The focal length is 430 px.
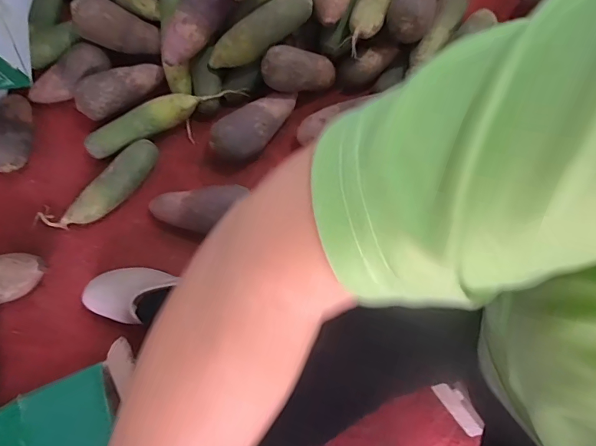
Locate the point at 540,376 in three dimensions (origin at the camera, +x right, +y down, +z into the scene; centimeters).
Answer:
(13.6, 8.6, 24.6)

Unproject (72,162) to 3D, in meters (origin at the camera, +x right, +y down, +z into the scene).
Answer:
(-0.414, -0.111, 0.767)

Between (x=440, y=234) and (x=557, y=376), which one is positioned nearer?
(x=440, y=234)

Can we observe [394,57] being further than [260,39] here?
Yes

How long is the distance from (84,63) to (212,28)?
0.236 meters

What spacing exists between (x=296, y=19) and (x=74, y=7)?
37.5cm

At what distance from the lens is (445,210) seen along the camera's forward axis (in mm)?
132

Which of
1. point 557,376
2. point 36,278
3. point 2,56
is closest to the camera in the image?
point 557,376

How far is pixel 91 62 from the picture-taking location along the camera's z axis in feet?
2.446

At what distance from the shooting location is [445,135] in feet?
0.434

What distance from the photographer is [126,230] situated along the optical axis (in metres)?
0.739

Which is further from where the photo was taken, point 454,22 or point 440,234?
point 454,22

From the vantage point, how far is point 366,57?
2.568 ft

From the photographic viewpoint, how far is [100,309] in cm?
65.5

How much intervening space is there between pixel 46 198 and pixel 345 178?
0.762 meters

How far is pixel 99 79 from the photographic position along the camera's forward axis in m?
0.732

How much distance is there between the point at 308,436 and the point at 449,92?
0.276 metres

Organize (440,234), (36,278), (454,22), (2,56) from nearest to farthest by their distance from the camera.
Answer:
(440,234)
(2,56)
(36,278)
(454,22)

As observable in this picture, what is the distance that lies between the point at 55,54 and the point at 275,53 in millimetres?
411

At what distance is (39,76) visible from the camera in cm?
76.8

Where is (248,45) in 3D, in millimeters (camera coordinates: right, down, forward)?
(-84, -297, 719)

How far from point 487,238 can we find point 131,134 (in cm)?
71.0

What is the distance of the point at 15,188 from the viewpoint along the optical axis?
0.744 metres
